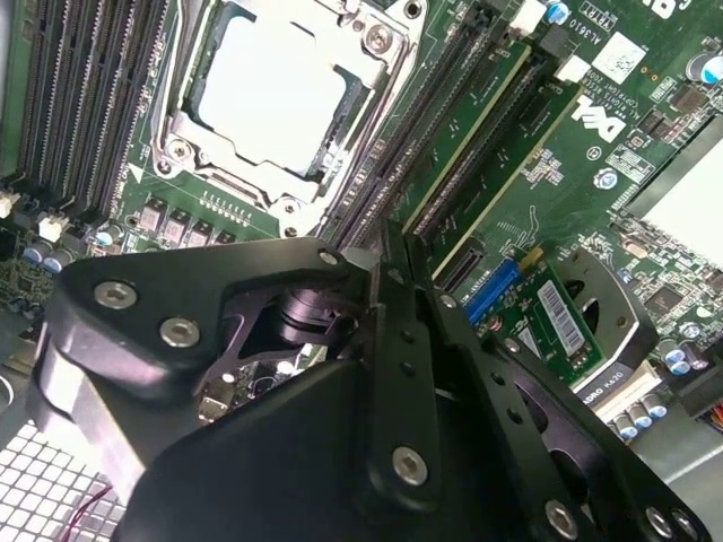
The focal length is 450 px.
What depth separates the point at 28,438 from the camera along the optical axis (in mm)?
187

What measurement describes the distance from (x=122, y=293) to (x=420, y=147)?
120mm

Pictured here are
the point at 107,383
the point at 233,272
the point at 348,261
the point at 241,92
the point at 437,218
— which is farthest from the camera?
the point at 437,218

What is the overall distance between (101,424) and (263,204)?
12.2 centimetres

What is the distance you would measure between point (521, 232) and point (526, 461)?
12.1 cm

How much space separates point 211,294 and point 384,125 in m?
0.102

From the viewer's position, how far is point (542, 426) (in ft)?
0.354

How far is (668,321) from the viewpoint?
198 mm

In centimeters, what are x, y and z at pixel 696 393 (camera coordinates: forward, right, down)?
(19.9, 15.1, 5.7)

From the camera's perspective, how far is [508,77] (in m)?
0.138

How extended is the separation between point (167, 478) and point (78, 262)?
1.61 inches

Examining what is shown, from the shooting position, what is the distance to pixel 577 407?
4.29 inches

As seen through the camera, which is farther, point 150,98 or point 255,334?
point 150,98

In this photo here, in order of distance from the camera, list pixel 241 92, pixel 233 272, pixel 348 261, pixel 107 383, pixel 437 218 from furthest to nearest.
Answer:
pixel 437 218, pixel 241 92, pixel 348 261, pixel 233 272, pixel 107 383

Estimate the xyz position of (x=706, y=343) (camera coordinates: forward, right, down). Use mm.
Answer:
(202, 159, 35)

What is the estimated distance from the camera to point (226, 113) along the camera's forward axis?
15.8 cm

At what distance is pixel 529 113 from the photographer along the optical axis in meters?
0.146

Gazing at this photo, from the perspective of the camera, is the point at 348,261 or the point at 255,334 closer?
the point at 255,334

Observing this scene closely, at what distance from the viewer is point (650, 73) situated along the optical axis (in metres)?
0.147

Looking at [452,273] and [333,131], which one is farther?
[452,273]

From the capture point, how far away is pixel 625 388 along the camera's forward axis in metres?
0.201

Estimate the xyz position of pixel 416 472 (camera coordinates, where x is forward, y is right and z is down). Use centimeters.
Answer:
(6.4, 0.8, 3.0)

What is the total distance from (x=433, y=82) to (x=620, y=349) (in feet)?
0.336
